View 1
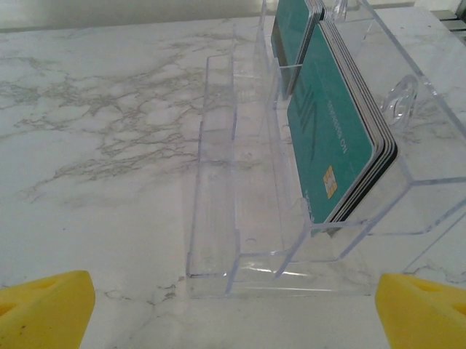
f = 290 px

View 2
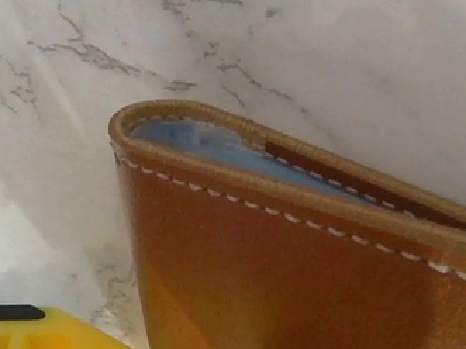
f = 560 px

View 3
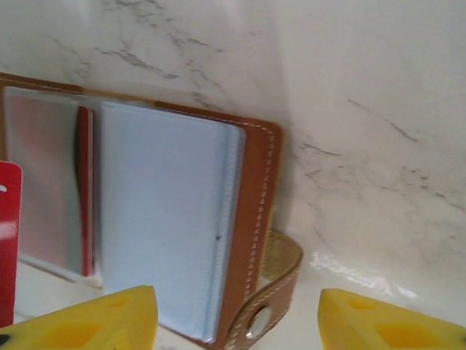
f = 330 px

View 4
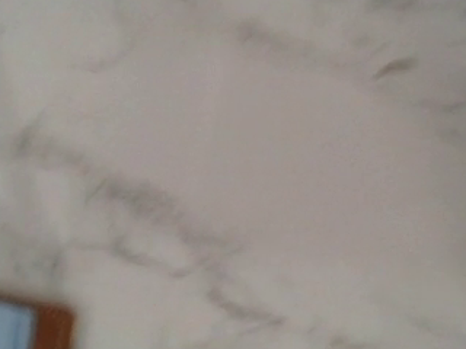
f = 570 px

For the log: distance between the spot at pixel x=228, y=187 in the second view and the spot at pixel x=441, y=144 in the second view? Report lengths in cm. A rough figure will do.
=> around 3 cm
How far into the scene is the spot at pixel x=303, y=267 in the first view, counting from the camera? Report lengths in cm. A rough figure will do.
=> around 16 cm
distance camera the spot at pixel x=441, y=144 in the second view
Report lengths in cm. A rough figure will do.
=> around 7 cm
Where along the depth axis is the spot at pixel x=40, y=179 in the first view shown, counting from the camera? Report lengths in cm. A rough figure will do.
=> around 22 cm
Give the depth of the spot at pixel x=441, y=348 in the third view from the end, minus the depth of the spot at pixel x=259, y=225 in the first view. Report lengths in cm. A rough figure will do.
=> -11 cm
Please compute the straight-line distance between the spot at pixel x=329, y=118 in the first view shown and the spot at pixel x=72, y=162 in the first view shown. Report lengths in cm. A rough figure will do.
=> around 20 cm
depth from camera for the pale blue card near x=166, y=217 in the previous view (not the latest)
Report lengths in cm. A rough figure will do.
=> around 13 cm
